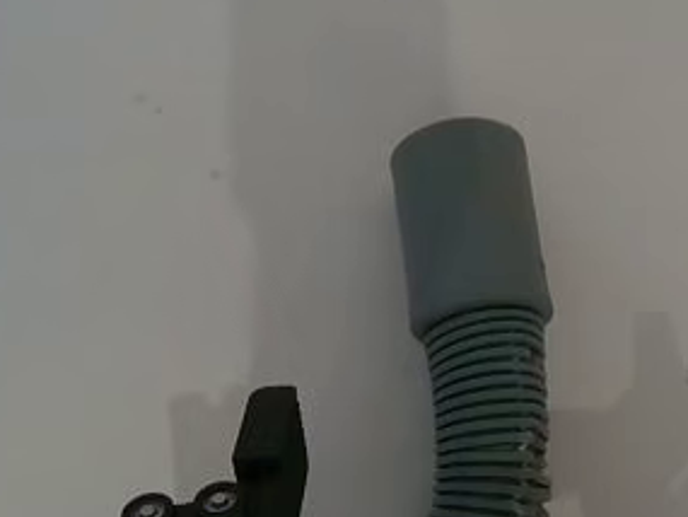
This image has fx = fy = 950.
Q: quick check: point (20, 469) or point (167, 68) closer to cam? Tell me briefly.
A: Point (20, 469).
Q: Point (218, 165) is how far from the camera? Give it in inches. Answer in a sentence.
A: It's 8.0 inches away.
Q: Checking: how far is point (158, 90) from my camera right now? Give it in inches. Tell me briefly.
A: Approximately 8.3 inches.
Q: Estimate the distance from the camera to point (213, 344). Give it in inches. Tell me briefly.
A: Around 7.5 inches.
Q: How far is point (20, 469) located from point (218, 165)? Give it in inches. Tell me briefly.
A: About 2.8 inches.
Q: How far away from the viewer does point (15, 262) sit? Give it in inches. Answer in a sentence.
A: I'd estimate 7.8 inches.
